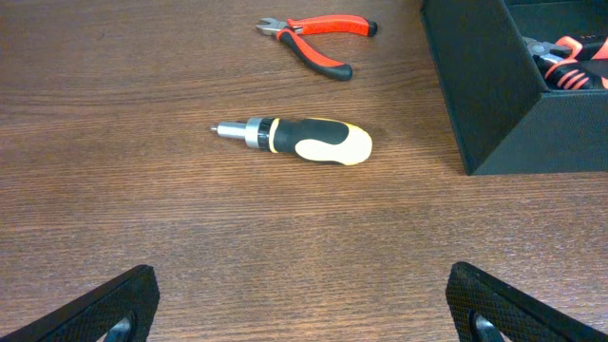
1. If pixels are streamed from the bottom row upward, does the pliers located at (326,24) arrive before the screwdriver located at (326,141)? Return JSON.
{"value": "no"}
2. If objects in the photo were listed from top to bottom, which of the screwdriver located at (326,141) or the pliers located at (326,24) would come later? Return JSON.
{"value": "the screwdriver"}
